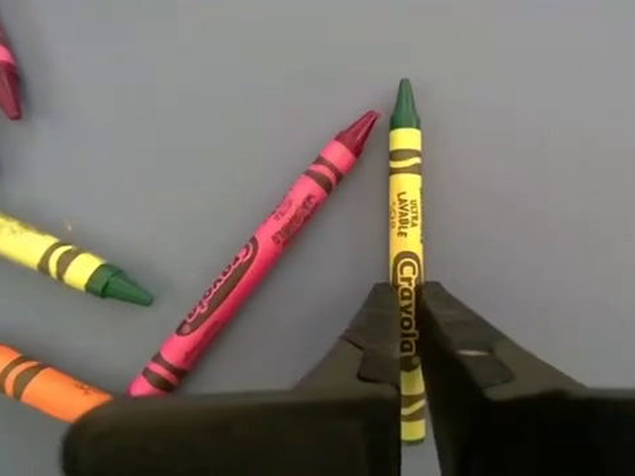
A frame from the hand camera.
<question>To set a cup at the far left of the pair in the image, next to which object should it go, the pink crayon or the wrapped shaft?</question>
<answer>the pink crayon</answer>
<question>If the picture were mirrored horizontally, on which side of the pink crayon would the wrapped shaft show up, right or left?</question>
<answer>left</answer>
